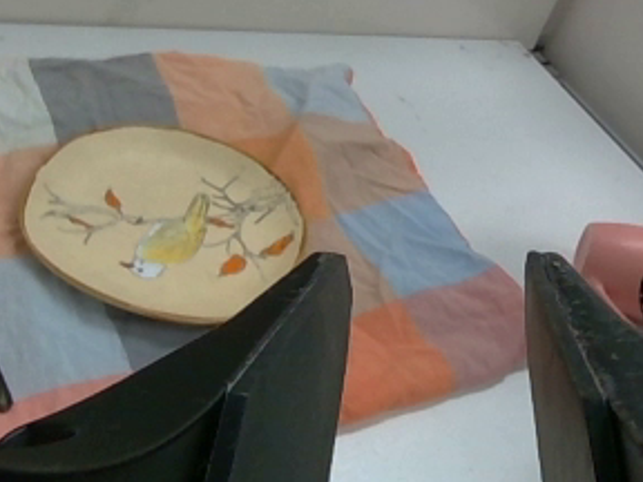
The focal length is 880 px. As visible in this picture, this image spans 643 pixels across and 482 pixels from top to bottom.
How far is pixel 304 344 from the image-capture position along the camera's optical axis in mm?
112

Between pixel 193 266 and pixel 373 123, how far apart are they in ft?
0.862

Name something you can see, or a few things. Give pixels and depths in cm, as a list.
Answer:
- mug (621, 271): 72.0 cm

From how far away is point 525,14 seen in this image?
1.086 meters

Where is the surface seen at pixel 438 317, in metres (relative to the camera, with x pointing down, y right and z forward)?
(0.058, 0.090, 0.668)

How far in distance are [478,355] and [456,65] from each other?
0.465m

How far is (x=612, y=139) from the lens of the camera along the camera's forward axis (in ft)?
3.380

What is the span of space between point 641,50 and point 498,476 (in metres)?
0.641

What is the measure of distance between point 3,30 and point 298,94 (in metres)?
0.255

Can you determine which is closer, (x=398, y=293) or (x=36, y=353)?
(x=36, y=353)

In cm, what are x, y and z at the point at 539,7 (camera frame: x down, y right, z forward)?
(-30.3, 28.1, 109.0)

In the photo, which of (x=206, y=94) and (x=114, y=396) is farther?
(x=206, y=94)

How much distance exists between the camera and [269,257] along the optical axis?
66.8 cm

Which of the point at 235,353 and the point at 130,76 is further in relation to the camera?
the point at 130,76

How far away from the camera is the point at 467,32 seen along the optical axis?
1064 millimetres

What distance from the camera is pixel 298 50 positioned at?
3.025 ft

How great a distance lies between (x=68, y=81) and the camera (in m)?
0.713

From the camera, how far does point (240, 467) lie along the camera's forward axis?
0.083 metres
